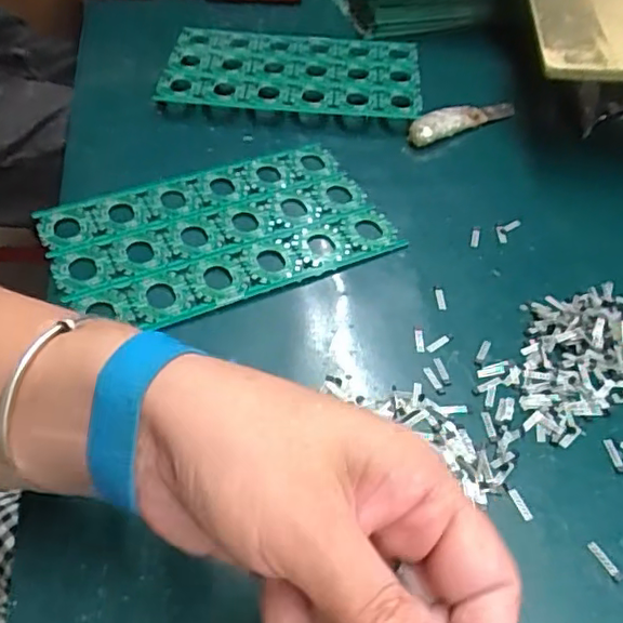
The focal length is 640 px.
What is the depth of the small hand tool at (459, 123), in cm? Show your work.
Edges: (408, 141), (512, 104)
True size parallel to the image plane: about 8.7 cm
Size in the image = sqrt((512 - 408)^2 + (141 - 104)^2) = 110 px
Distance from the camera = focal length * true size / size in the image = 640 * 8.7 / 110 = 50.6 cm
